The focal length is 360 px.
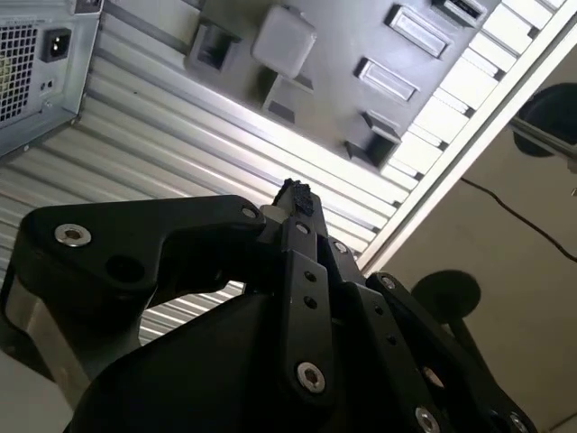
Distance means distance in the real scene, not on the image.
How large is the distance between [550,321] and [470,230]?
741 mm

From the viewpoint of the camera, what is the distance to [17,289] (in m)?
0.069

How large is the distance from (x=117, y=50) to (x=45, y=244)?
1.044ft

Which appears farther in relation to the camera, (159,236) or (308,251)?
(308,251)

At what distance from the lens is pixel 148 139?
364 millimetres

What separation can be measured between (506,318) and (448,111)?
1657 millimetres

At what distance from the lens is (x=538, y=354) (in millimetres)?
1788

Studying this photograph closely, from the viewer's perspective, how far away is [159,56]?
1.059 ft

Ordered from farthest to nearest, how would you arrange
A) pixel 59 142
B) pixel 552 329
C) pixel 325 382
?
pixel 552 329, pixel 59 142, pixel 325 382

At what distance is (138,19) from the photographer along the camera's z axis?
307 mm

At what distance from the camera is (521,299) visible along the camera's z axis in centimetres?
158.0

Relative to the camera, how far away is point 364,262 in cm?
45.0

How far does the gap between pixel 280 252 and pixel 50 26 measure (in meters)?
0.284

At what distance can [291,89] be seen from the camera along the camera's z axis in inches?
13.04

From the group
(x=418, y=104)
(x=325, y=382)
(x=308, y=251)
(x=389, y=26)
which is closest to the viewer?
(x=325, y=382)

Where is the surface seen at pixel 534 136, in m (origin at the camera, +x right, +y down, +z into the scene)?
(0.405, -0.130, 0.580)

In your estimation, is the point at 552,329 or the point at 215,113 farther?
the point at 552,329

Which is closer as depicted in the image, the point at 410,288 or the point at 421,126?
the point at 421,126

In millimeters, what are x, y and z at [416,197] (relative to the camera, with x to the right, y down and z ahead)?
(145, -21, 400)

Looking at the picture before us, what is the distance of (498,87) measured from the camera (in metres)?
0.337

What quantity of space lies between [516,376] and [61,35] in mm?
2349

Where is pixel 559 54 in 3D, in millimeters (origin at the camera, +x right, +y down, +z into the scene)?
(246, -146, 320)

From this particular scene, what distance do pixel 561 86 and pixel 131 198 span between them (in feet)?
4.131
